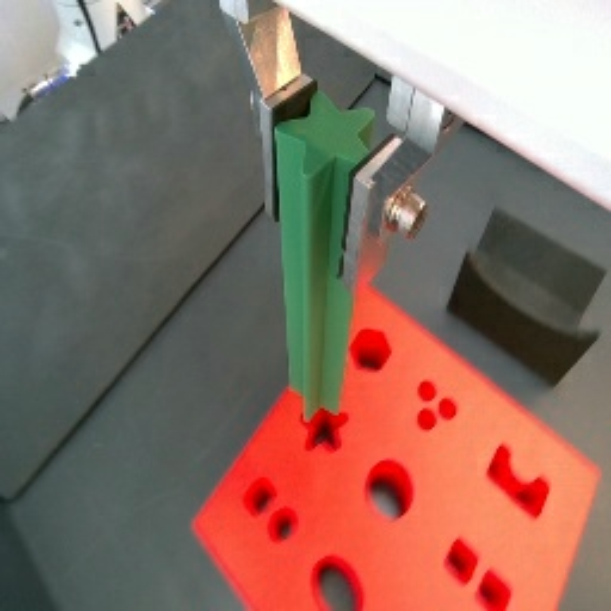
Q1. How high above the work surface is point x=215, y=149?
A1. about 66 mm

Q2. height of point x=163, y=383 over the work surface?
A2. about 0 mm

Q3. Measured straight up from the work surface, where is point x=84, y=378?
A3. about 24 mm

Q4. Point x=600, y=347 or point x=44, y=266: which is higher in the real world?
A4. point x=44, y=266

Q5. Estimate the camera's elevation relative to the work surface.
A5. about 362 mm

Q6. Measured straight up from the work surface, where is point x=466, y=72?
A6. about 320 mm

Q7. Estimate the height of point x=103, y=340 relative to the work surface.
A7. about 31 mm

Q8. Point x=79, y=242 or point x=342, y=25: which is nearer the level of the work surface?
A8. point x=79, y=242

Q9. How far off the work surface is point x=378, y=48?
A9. about 318 mm

